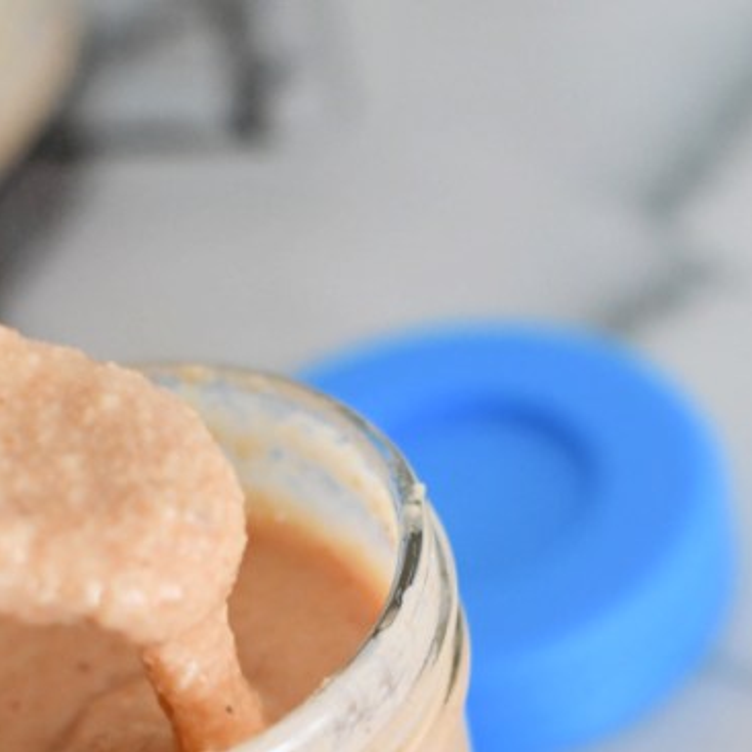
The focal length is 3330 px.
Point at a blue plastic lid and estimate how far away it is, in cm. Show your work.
Location: (558, 521)
Edges: (470, 328), (642, 709)
Apparent size = √((642 − 470)² + (709 − 328)²) = 418 px
Actual size ≈ 7.1 cm
Depth = focal length × actual size ÷ apparent size = 3330 × 7.1 ÷ 418 = 56.6 cm
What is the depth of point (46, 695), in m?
0.45
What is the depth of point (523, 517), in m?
0.57
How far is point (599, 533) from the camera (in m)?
0.55
